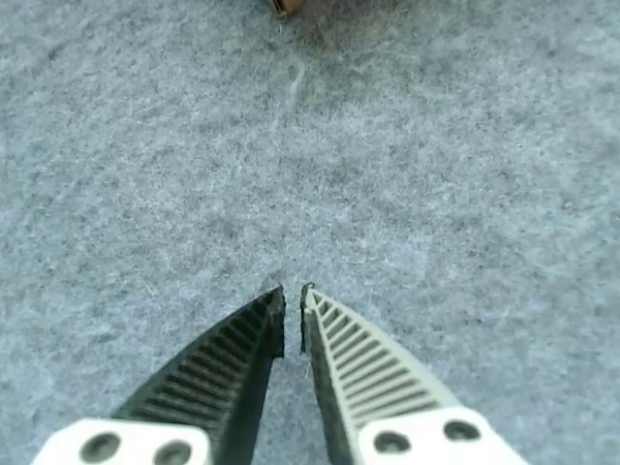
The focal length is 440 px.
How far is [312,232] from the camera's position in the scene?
140 millimetres

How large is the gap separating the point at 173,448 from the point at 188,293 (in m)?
0.079

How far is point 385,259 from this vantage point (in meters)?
0.135

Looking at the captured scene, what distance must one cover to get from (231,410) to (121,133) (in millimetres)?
112

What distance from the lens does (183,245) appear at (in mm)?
146

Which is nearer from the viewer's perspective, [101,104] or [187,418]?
[187,418]

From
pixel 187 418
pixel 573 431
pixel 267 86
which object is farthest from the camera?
pixel 267 86

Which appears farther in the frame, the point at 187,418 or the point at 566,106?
the point at 566,106

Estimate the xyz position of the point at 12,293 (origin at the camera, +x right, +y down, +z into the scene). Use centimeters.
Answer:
(-10.5, 2.2, 15.4)

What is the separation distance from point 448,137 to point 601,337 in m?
0.072

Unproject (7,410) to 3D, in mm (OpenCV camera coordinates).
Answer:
(-104, 61, 150)

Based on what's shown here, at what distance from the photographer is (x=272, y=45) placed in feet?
0.489

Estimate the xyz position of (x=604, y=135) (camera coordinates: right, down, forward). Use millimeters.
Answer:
(87, -29, 129)

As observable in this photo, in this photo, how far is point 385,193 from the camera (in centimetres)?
13.8

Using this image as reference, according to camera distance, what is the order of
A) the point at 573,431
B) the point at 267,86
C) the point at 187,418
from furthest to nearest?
1. the point at 267,86
2. the point at 573,431
3. the point at 187,418

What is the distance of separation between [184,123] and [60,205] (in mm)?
53

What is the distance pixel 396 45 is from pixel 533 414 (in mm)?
119

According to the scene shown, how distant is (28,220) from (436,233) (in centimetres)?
14.1

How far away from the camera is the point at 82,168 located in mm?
155

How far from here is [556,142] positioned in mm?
131

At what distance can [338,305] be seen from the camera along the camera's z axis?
0.115 m

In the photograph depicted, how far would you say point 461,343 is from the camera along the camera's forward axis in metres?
0.129

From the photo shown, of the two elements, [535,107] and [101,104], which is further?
[101,104]
